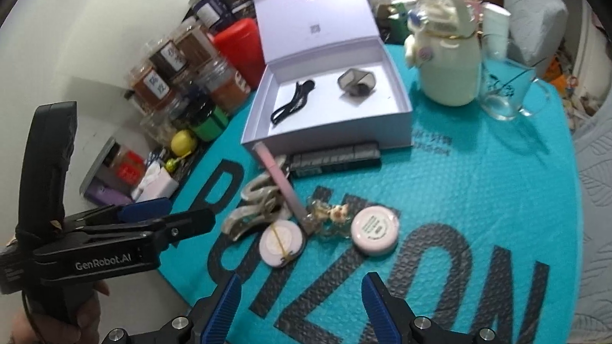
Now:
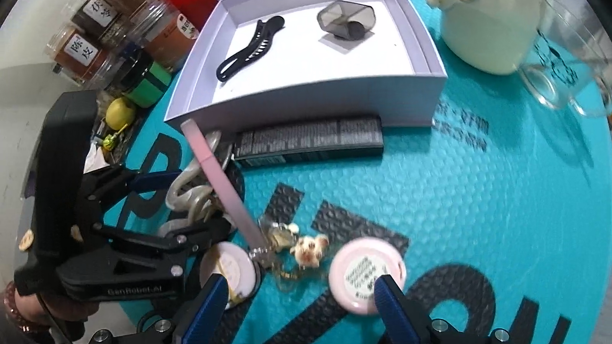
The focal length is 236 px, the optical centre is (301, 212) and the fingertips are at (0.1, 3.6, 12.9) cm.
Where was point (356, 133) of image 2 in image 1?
[363, 151]
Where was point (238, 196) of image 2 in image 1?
[293, 189]
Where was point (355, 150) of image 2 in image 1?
[363, 161]
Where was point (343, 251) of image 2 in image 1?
[359, 213]
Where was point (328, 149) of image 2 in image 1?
[347, 162]
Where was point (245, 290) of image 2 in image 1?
[294, 249]
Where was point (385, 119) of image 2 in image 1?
[381, 143]
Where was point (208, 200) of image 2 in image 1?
[272, 197]
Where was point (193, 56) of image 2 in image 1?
[255, 104]
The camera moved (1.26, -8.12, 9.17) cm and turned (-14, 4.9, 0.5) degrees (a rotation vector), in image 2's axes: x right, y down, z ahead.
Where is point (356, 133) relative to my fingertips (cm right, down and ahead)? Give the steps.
Same point in image 1: (363, 151)
Lens distortion: small
Without the rotation = (363, 151) rotated by (14, -4.9, -0.5) degrees = (346, 85)
Shift in y = 85 - 133 = -48 px
Pixels from centre = 85 - 212 = -127 px
Depth = (focal length × move down - pixels from centre × move ahead) / shift = (236 × (-8.12) - (-127) × 9.17) / (-48) = (-1916.32 - (-1164.59)) / (-48) = -751.73 / (-48) = 15.7 cm
Right of the camera ≈ 3.9 cm
Down from the camera ≈ -5.6 cm
Offset = (right, down, depth) - fingertips = (3.9, -5.6, 15.7) - (0.1, 3.6, 12.9) = (3.8, -9.2, 2.8) cm
If I closed now, would that point be between the fingertips? no
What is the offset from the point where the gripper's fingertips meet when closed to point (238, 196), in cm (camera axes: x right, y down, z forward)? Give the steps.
Same point in image 1: (293, 189)
Lens distortion: small
Without the rotation = (293, 189) rotated by (14, -4.9, -0.5) degrees = (271, 128)
Shift in y = 128 - 196 = -68 px
Pixels from centre = 128 - 212 = -84 px
Depth = (focal length × move down - pixels from centre × move ahead) / shift = (236 × (-8.12) - (-84) × 9.17) / (-68) = (-1916.32 - (-770.28)) / (-68) = -1146.04 / (-68) = 16.9 cm
Right of the camera = (x - centre x) × depth / focal length = (238 - 301) × 16.9 / 236 = -4.5 cm
Down from the camera = (y - centre y) × depth / focal length = (196 - 212) × 16.9 / 236 = -1.1 cm
Offset = (right, down, depth) - fingertips = (-4.5, -1.1, 16.9) - (0.1, 3.6, 12.9) = (-4.6, -4.7, 4.0) cm
If I closed now, would that point be between the fingertips? no
